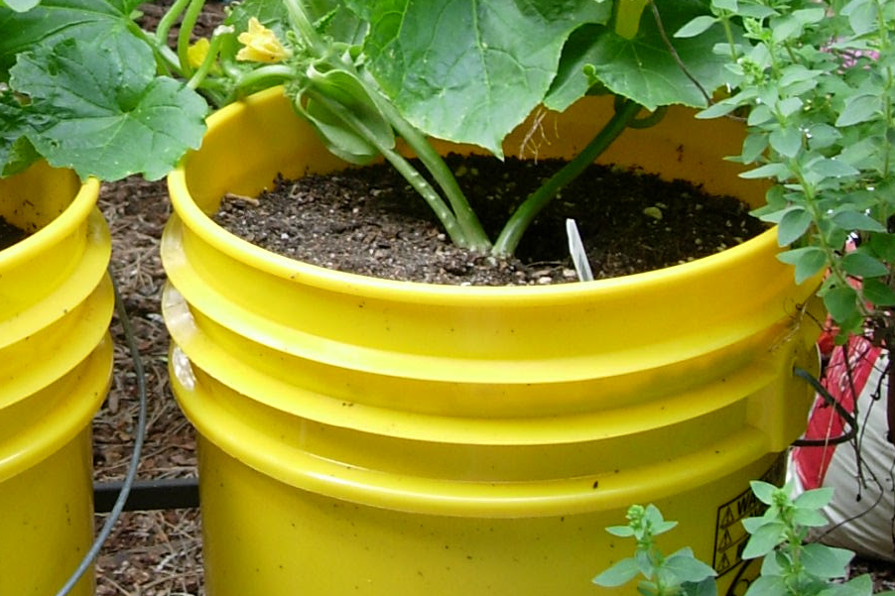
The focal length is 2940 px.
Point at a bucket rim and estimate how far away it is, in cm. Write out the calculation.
Location: (432, 290)
Opposite edges: (176, 217), (810, 297)
Size in the image = √((810 - 176)² + (297 - 217)²) = 639 px
Actual size ≈ 29.8 cm
Depth = focal length × actual size / size in the image = 2940 × 29.8 / 639 = 137.1 cm
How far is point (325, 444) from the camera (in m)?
1.376
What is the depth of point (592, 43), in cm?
145.8
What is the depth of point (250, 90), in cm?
156.6
